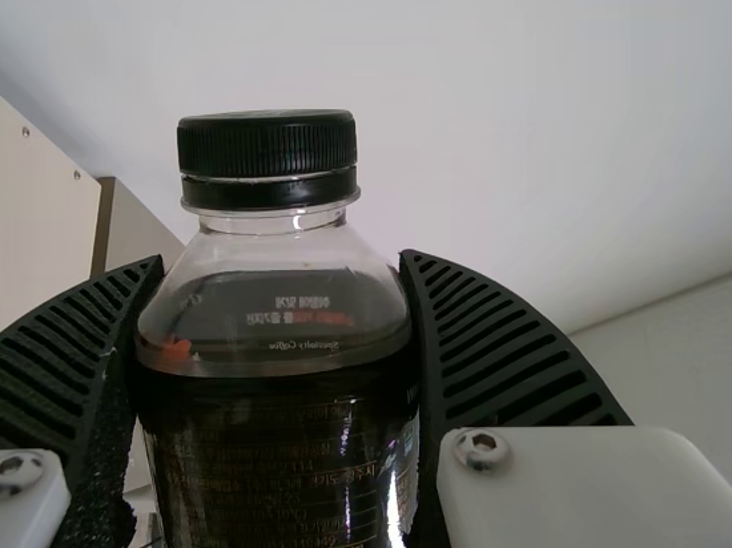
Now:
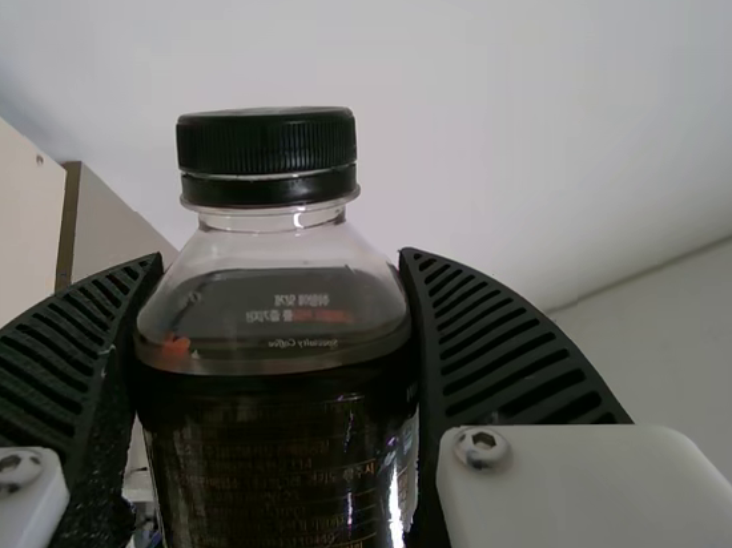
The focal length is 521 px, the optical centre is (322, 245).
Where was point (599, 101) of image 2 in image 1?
[628, 126]
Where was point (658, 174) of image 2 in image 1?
[688, 199]
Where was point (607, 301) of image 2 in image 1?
[634, 325]
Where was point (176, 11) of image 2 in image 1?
[214, 36]
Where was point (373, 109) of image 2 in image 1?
[401, 132]
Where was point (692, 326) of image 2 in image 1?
[724, 354]
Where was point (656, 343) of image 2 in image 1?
[685, 370]
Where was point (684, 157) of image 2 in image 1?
[715, 182]
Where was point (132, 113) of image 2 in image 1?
[167, 133]
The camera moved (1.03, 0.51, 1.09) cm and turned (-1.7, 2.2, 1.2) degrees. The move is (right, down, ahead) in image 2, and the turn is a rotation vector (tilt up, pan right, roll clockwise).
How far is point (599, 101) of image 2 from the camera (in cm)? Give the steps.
Same point in image 1: (628, 126)
Lens distortion: small
Without the rotation = (628, 126) rotated by (1.7, -2.2, -1.2) degrees = (601, 106)
Shift in y = 106 - 101 = 5 px, too small to triangulate
Depth by eye: about 77.4 cm
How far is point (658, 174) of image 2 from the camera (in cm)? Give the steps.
Same point in image 1: (688, 199)
Lens distortion: small
Without the rotation = (688, 199) rotated by (1.7, -2.2, -1.2) degrees = (659, 177)
Shift in y = 177 - 174 = 3 px, too small to triangulate
Depth by eye: about 96.8 cm
